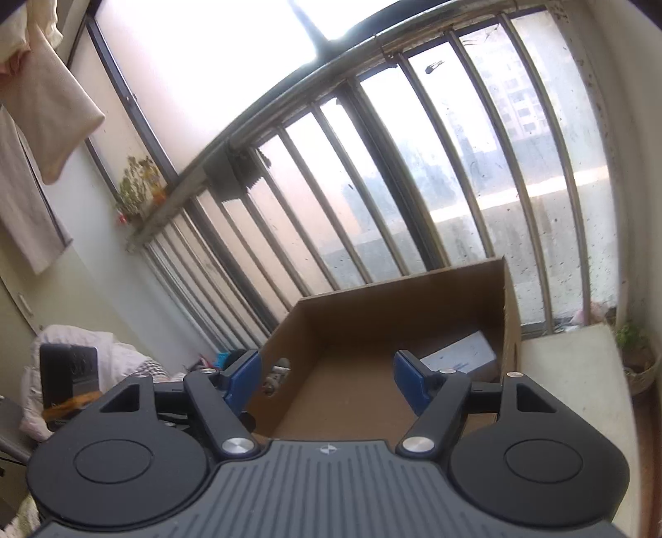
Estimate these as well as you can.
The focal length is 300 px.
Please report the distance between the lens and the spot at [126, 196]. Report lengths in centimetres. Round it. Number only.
122
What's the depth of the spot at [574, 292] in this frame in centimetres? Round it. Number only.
57
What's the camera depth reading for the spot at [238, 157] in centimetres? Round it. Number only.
78
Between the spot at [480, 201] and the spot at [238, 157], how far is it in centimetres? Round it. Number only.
63
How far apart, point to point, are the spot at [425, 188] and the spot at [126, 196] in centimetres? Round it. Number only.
134
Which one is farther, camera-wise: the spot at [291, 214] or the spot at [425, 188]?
spot at [291, 214]
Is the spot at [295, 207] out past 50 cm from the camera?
yes
